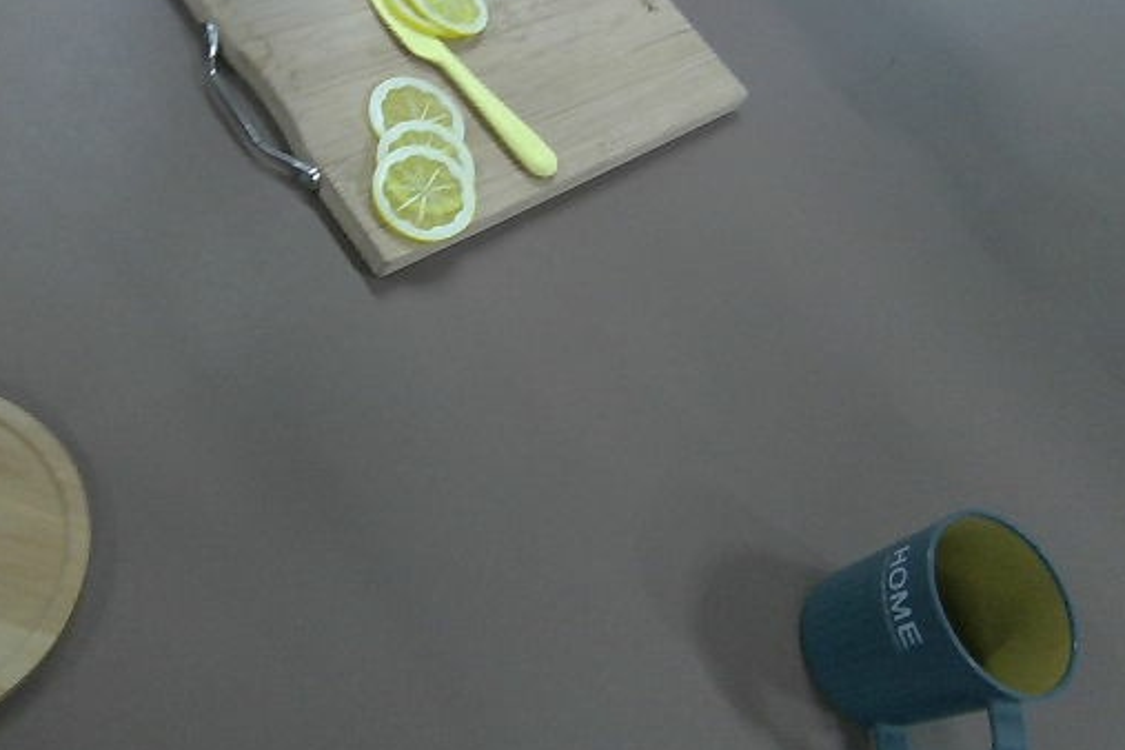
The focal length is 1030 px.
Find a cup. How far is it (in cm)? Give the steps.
Location: (946, 624)
Endpoints: (843, 714), (1066, 599)
Apparent size = √((1066 - 843)² + (714 - 599)²) = 251 px
True size ≈ 10.4 cm
Depth = focal length × true size / apparent size = 1030 × 10.4 / 251 = 42.7 cm
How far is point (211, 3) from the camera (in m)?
0.560
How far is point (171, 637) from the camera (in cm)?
38.3
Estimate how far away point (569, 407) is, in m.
0.513
